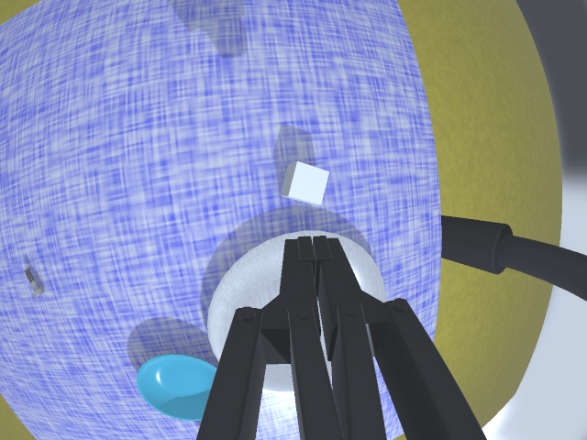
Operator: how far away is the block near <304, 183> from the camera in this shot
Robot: 20.0 cm
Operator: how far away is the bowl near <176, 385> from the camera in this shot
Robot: 20.9 cm
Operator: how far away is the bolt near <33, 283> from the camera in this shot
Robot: 14.9 cm
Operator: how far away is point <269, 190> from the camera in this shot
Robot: 22.1 cm
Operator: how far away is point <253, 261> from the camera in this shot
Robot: 20.9 cm
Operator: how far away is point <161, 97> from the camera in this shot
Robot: 18.4 cm
